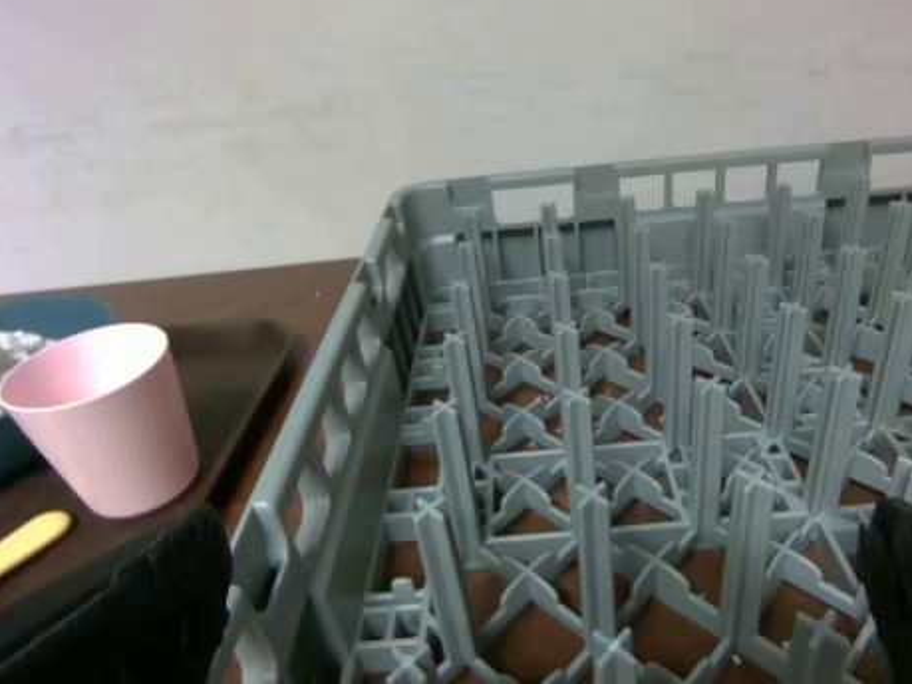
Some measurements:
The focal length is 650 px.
tool tip to the cup along axis: 0.18 metres
left or right the cup: left
